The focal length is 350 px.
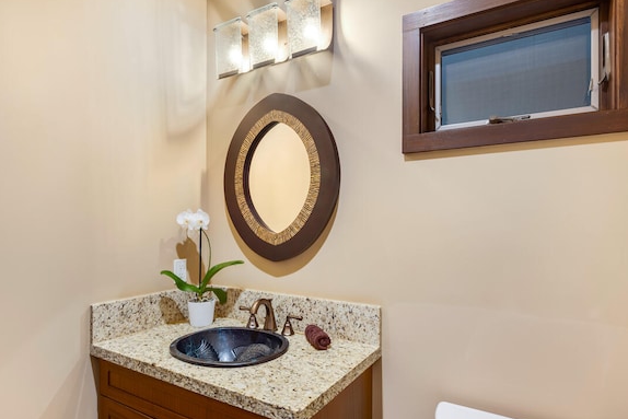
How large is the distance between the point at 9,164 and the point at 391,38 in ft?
4.53

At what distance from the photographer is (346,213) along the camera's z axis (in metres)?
1.41

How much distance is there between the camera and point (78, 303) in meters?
1.35

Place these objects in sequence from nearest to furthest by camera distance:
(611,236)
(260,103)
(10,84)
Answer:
(611,236)
(10,84)
(260,103)

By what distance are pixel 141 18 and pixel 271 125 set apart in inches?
28.0

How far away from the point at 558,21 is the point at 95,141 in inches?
67.1

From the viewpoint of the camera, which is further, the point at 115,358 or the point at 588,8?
the point at 115,358

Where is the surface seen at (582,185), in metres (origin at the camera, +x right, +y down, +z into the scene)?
(0.78, -0.07, 0.99)

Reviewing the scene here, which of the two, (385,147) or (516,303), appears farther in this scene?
(385,147)

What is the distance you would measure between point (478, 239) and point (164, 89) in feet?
4.86

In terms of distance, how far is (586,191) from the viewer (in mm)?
990

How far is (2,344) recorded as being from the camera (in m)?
1.18

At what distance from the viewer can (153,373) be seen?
116 cm

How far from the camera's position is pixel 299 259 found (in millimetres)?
1520

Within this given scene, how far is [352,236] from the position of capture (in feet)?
4.54

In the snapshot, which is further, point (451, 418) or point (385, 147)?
point (385, 147)

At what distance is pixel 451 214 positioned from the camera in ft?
3.89

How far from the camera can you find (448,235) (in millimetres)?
1187

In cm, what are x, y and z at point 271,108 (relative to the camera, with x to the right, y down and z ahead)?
(-19, -45, 160)

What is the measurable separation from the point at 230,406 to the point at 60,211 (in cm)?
93

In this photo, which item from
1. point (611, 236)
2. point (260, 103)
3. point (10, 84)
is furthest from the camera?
point (260, 103)

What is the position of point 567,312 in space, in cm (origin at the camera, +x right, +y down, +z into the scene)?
(75, 30, 100)

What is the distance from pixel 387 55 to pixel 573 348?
1.15 metres
